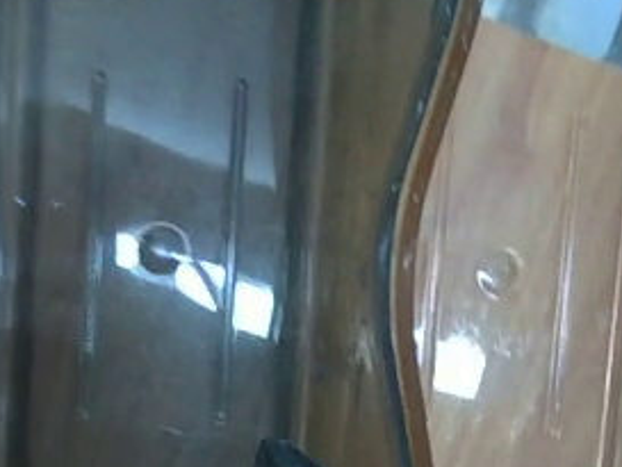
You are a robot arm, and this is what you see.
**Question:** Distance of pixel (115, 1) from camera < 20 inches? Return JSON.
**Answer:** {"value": true}

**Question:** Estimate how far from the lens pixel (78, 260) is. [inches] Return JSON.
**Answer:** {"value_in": 8.7}

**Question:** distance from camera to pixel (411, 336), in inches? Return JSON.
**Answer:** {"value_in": 7.7}

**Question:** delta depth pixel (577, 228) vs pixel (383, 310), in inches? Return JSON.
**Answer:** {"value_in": 2.4}

